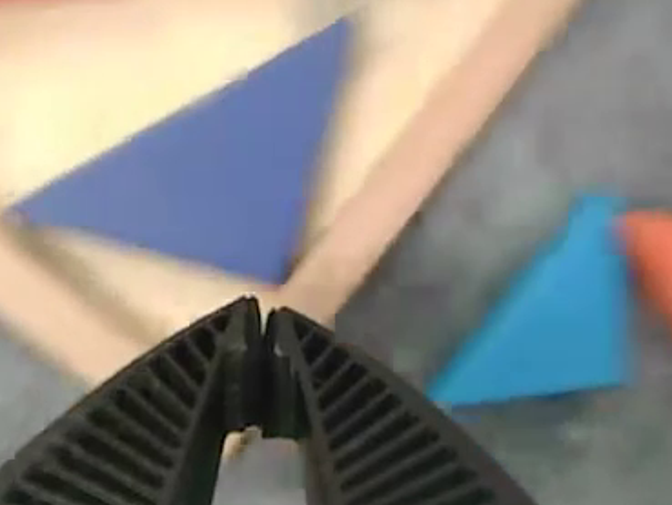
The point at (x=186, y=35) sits 14.3 cm from the camera.
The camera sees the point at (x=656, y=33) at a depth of 15.3 cm.
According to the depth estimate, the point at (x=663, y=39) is 15.4 cm from the camera.
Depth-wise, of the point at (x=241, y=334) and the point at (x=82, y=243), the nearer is the point at (x=241, y=334).
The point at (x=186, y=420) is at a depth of 10.4 cm.
